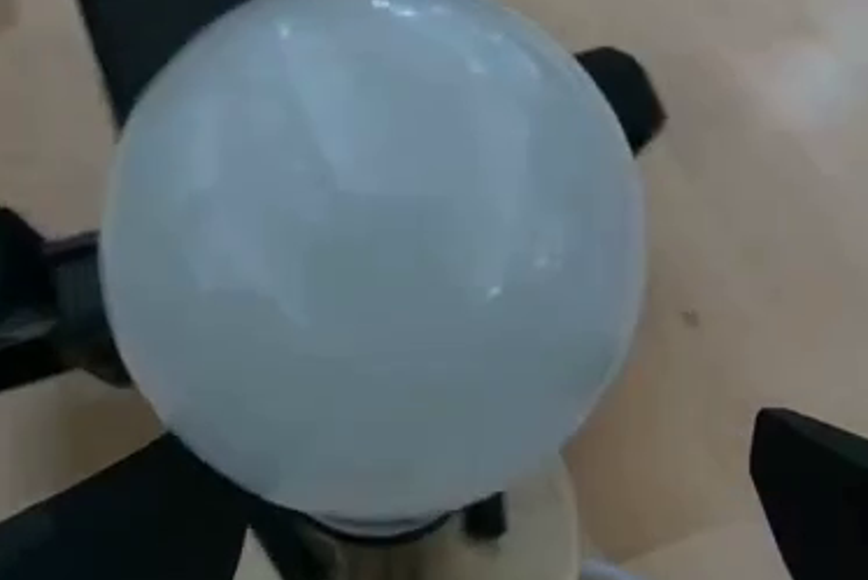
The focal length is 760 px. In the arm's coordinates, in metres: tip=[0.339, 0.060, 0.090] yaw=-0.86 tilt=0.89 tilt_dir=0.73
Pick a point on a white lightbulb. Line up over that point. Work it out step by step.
White lightbulb: at (373, 245)
Where the gripper would land: (503, 428)
Offset right in the image ≈ -0.015 m
Offset up in the image ≈ 0.001 m
Image right, in the arm's axes = (cos(yaw), sin(yaw)) = (cos(-0.86), sin(-0.86)) = (0.652, -0.758)
Image up, in the arm's axes = (-sin(yaw), cos(yaw)) = (0.758, 0.652)
Move = offset right * image right + offset up * image up = -0.015 * (0.652, -0.758) + 0.001 * (0.758, 0.652) = (-0.009, 0.012) m
Goal = tip + move = (0.339, 0.060) + (-0.009, 0.012) = (0.330, 0.072) m
Length of the move = sqrt((-0.009)^2 + 0.012^2) = 0.015 m
Lined up to begin with (within 0.02 m)? 0.015 < 0.02, so yes
